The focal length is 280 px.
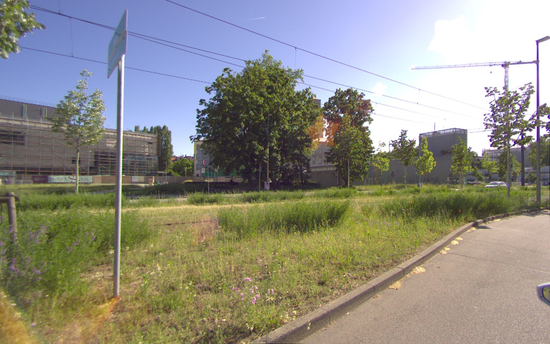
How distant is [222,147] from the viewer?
101 feet

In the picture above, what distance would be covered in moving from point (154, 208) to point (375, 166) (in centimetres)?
5074

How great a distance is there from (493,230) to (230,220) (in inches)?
290

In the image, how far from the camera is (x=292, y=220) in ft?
24.3

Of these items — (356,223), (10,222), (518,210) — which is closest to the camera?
(10,222)

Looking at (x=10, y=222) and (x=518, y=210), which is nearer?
(x=10, y=222)

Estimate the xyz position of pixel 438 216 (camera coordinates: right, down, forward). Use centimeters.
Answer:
(486, 123, 849)

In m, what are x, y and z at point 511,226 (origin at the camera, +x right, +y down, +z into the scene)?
(7.15, 1.53, 8.60)

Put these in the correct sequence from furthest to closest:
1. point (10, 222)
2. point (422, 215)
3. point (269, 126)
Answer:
point (269, 126)
point (422, 215)
point (10, 222)

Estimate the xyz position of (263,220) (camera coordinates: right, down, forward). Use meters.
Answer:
(-0.38, 1.24, 7.77)

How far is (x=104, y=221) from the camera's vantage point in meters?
5.03

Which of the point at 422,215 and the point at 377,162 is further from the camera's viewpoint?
the point at 377,162

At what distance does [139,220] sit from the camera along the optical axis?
5413 mm

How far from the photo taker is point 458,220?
29.0 feet

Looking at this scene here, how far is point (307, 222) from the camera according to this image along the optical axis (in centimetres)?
740

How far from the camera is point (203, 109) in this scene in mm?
31095

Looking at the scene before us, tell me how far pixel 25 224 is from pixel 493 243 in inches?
355

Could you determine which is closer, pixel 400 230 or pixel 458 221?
pixel 400 230

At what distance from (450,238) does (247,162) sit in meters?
27.9

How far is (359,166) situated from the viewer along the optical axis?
44304mm

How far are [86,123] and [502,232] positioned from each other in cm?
1678

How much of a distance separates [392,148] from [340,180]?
25.0 m

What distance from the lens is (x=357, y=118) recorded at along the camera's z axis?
148 feet
